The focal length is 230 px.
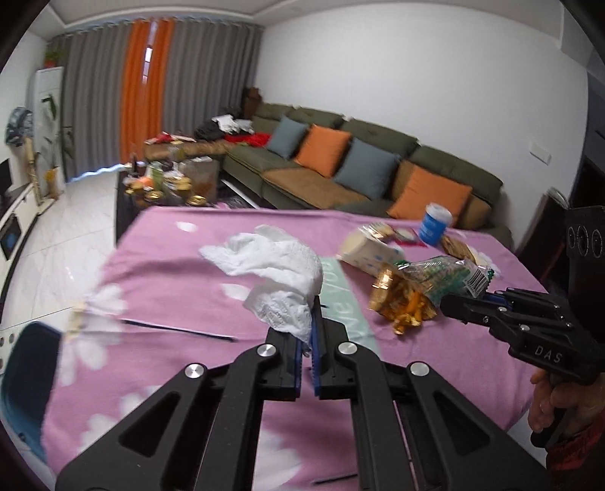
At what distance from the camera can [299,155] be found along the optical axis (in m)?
1.912

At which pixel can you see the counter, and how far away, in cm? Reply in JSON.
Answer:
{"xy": [182, 287], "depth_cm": 22.4}

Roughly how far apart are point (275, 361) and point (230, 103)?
3802 millimetres

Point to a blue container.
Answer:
[27, 378]

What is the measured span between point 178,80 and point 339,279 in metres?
3.536

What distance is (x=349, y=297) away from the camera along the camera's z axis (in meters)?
0.266

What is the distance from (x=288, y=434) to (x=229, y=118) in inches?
122.16

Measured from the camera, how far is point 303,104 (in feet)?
7.691

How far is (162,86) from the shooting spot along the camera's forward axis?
7.185 ft

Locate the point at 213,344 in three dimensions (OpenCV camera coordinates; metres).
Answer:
(-0.079, 0.088, 0.180)

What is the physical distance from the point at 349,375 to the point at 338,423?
0.394 ft

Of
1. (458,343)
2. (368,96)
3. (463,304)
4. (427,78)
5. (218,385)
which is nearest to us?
(218,385)

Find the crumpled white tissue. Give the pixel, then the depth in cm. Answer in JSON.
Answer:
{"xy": [280, 272], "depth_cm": 11.3}

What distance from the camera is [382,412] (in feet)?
0.153

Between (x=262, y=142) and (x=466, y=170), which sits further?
(x=262, y=142)

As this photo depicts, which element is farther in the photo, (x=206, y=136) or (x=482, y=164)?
(x=206, y=136)

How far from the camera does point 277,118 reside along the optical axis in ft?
7.657

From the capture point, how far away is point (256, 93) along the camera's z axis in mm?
2813

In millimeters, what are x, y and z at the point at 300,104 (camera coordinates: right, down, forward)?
(-24, -1638, 2374)

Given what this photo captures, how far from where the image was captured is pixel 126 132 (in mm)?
2227
